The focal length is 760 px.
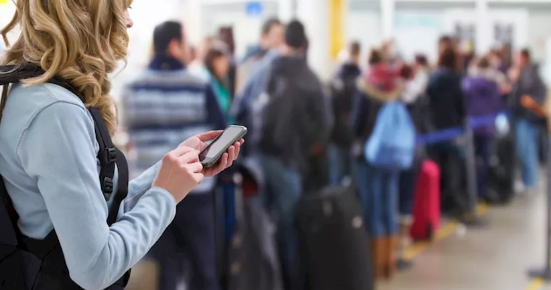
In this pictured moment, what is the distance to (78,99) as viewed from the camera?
4.68ft

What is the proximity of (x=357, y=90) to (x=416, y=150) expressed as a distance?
866 millimetres

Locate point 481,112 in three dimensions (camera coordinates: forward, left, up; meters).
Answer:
(7.93, -2.17, 0.34)

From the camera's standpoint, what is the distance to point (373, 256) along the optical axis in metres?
5.68

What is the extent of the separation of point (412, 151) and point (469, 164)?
2.17 metres

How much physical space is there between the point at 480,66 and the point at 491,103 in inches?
16.1

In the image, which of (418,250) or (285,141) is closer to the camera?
(285,141)

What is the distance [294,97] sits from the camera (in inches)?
185

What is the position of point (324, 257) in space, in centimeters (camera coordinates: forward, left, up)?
(456, -29, -67)

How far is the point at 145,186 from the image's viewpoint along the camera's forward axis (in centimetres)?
168

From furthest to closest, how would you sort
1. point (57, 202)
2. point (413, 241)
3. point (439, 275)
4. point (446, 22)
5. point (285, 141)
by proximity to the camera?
1. point (446, 22)
2. point (413, 241)
3. point (439, 275)
4. point (285, 141)
5. point (57, 202)

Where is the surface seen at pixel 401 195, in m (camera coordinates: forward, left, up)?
(6.46, -1.08, -0.43)

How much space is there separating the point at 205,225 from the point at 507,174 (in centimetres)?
575

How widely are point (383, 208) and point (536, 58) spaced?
507 inches

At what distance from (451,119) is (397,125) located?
6.18 ft

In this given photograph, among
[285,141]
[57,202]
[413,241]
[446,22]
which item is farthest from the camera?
[446,22]

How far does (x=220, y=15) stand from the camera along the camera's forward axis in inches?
392

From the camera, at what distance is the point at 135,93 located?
3.64 metres

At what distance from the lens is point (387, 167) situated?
558 cm

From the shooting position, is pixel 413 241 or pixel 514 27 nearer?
pixel 413 241

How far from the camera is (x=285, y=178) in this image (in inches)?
185

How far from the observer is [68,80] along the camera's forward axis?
4.73 feet

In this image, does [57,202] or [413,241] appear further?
[413,241]
